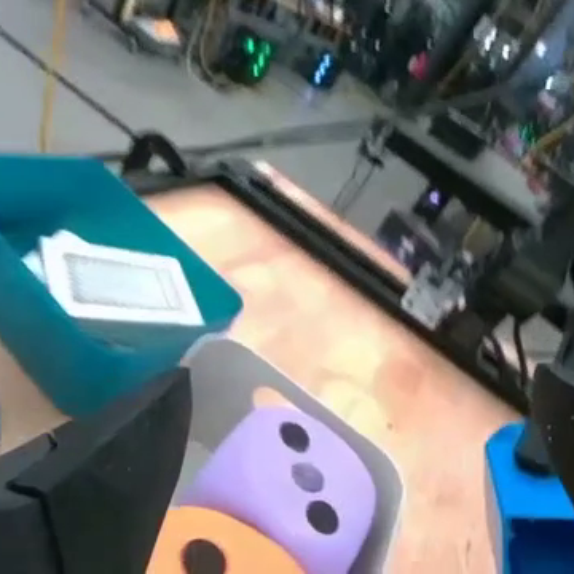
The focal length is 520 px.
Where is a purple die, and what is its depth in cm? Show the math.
Location: (284, 479)
Edge pixels: (220, 444), (369, 528)
Span in pixels = sqrt((369 - 220)**2 + (528 - 444)**2) = 171 px
True span ~ 8.0 cm
Depth = focal length * true span / span in pixels = 520 * 8.0 / 171 = 24.3 cm
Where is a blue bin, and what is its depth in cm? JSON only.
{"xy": [11, 198], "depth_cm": 37.0}
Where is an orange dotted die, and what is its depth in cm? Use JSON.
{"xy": [206, 544], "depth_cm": 19.0}
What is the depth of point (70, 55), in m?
3.181
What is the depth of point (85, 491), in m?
0.067
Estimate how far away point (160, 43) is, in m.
3.994
